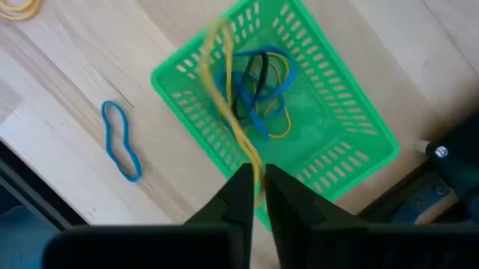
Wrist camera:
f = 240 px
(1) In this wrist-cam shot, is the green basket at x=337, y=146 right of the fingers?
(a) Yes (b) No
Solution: a
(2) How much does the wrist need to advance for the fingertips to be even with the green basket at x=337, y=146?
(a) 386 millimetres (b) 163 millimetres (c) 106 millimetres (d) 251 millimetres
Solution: c
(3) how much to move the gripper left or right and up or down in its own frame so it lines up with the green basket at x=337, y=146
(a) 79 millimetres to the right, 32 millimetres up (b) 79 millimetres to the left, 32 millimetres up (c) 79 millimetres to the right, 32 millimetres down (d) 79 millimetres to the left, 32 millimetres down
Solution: c
